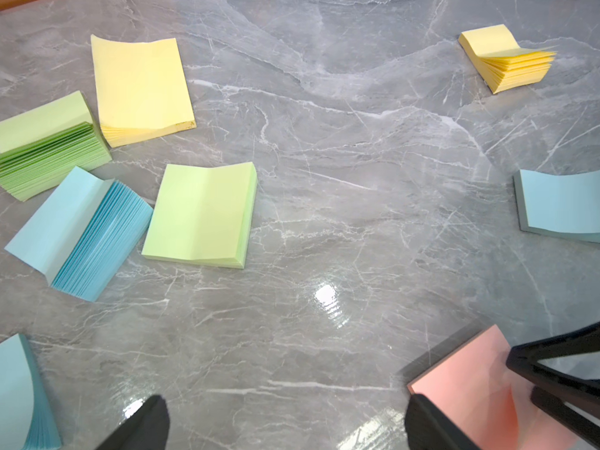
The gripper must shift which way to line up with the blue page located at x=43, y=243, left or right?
Looks like left.
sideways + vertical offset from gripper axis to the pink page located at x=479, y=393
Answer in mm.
Move the gripper 127 mm right and 82 mm down.
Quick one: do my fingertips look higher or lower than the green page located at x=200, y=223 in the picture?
The fingertips are lower in the picture.
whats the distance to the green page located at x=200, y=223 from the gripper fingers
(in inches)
Something like 6.3 in.
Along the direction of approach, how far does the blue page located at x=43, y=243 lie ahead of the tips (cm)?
13.1 cm in the pointing direction.
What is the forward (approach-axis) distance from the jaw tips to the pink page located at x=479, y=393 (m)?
Roughly 0.069 m.
